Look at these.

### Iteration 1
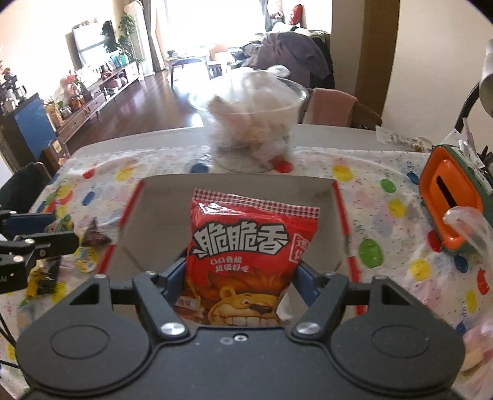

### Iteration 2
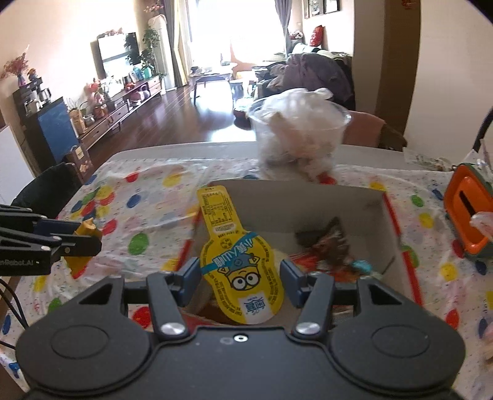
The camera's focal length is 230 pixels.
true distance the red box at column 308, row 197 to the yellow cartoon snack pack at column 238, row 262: 0.24 m.
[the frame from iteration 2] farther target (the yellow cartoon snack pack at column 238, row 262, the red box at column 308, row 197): The red box.
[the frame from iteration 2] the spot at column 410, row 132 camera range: 0.94 m.
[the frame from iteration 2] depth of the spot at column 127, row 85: 3.08 m.
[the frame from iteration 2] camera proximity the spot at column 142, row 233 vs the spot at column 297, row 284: The spot at column 297, row 284.
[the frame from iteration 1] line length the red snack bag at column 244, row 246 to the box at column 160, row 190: 0.24 m.
